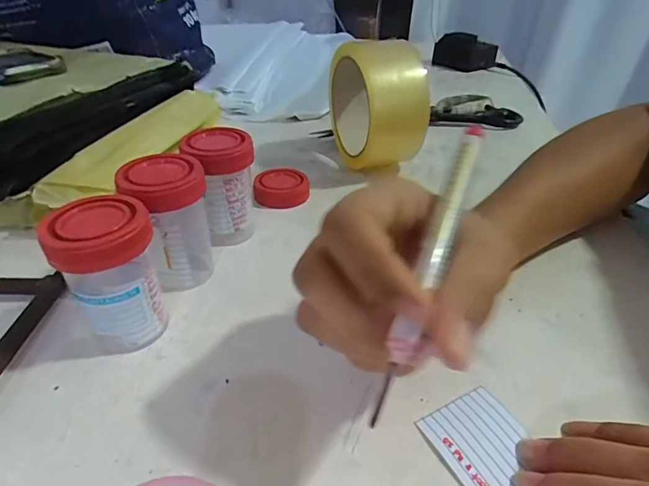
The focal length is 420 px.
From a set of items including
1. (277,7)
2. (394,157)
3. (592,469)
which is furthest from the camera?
(277,7)

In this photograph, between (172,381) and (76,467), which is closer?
(76,467)

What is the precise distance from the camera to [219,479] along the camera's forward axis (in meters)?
0.156

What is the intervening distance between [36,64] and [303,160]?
25.2 centimetres

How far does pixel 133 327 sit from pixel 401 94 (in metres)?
0.254

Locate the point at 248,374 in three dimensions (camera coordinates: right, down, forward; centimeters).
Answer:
(-3.5, 6.2, 19.4)

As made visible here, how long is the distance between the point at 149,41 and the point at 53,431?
0.438 metres

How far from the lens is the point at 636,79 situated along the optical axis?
0.886 m

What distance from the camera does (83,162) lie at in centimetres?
29.7

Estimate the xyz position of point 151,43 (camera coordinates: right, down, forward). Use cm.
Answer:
(-19.7, -22.8, 47.3)

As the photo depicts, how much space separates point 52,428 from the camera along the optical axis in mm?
172

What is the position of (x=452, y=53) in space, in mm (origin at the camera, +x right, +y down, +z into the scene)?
(209, -310, 678)

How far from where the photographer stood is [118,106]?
324mm

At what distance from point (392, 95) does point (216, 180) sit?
0.531 feet

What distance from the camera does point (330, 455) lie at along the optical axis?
164 millimetres

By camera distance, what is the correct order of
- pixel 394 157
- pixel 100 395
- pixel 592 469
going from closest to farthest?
pixel 592 469 → pixel 100 395 → pixel 394 157

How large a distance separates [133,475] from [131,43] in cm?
45.7

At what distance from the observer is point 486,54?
69.2 centimetres

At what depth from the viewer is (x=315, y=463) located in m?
0.162

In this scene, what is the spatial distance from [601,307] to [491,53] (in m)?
0.598

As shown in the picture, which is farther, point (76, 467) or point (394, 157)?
point (394, 157)

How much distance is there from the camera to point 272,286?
0.810 feet
